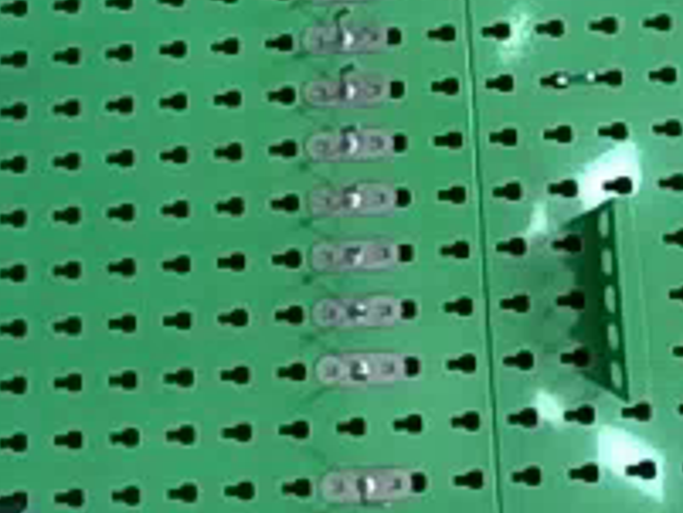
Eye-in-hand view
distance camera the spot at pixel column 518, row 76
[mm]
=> It's 652 mm away.
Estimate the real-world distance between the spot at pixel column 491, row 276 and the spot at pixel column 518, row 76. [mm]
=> Just about 184 mm.
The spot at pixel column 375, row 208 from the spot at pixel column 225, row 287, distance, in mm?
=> Roughly 150 mm in a straight line.
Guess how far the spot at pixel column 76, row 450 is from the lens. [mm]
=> That's 664 mm.
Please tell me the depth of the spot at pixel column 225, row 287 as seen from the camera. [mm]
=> 663 mm from the camera.
